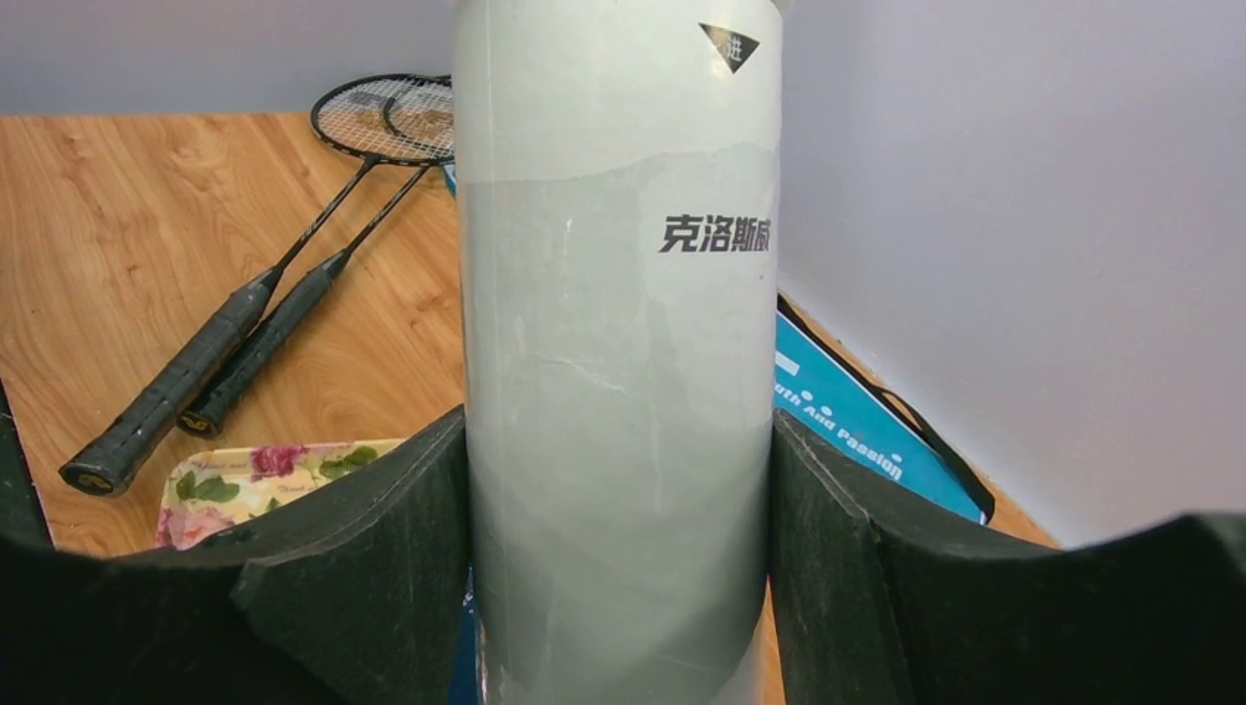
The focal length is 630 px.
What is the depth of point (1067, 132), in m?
0.567
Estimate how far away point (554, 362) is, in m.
0.097
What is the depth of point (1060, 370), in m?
0.617
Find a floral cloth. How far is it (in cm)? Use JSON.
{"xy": [251, 476], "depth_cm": 39.4}
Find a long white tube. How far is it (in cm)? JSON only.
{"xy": [617, 294], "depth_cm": 9.4}
